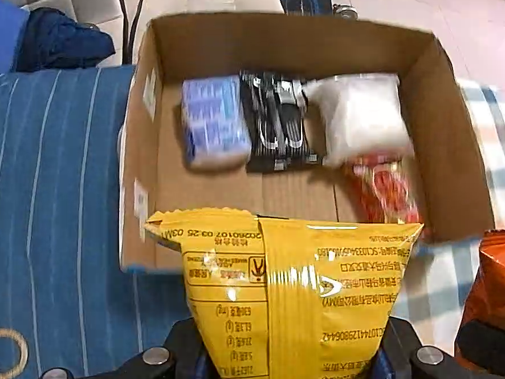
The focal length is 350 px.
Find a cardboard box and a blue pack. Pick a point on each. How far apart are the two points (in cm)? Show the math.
Cardboard box: pixel (459, 129), depth ≈ 34.4 cm
Blue pack: pixel (214, 123), depth ≈ 35.0 cm
Gap in the image plane ≈ 26.1 cm
Depth gap = 35.0 − 34.4 = 0.6 cm
Distance = √(gap in the image plane² + depth gap²) = √(26.1² + 0.6²) = 26.1 cm
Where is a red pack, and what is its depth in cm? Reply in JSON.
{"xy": [385, 192], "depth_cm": 36.6}
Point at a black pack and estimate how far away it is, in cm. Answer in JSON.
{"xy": [279, 123], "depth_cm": 38.6}
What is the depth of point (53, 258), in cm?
31.1
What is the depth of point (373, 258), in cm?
9.0
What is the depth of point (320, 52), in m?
0.40
